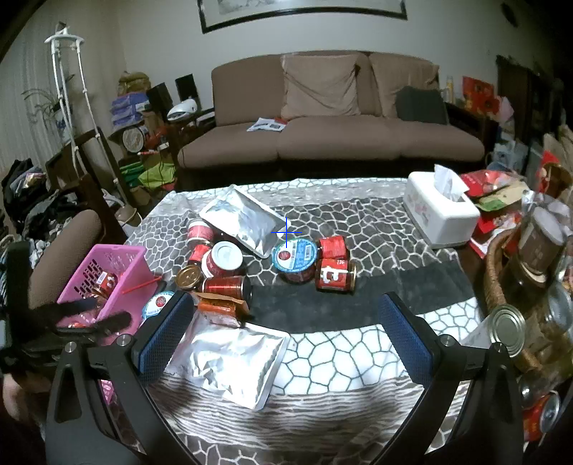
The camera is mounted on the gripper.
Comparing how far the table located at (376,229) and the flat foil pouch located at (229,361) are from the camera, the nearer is the flat foil pouch.
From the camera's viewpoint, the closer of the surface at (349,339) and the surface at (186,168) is the surface at (349,339).
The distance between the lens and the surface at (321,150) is 103.2 centimeters.
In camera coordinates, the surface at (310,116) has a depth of 131.6 centimeters.
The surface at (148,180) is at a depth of 132.3 centimeters.
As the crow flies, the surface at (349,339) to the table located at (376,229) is 25.2 centimeters.
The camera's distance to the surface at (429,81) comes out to 107.6 centimeters.
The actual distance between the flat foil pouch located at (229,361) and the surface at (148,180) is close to 147.5 centimeters.
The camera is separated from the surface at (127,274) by 30.4 centimeters.
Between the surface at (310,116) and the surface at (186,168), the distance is 85.2 centimeters.
